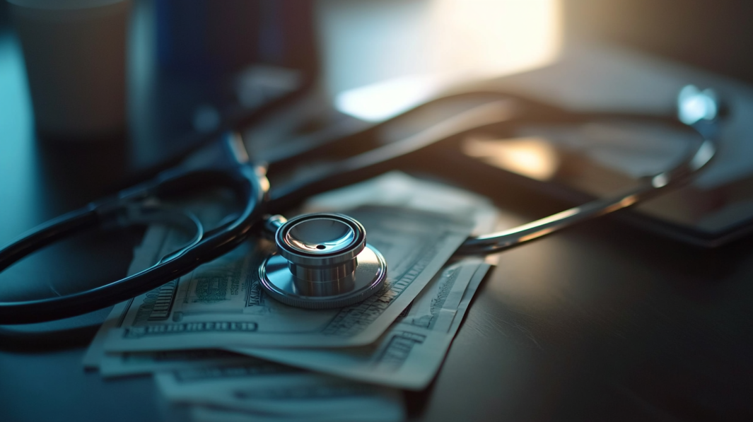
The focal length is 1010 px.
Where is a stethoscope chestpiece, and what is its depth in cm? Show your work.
Location: (322, 262)
Edge pixels: (259, 267), (384, 261)
Apparent span = √((384 - 259)² + (267 - 261)²) = 125 px
Real span ≈ 4.5 cm
Depth = focal length · real span / apparent span = 1010 · 4.5 / 125 = 36.4 cm
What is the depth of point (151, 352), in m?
0.344
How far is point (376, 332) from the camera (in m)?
0.347
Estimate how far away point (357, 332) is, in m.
0.347
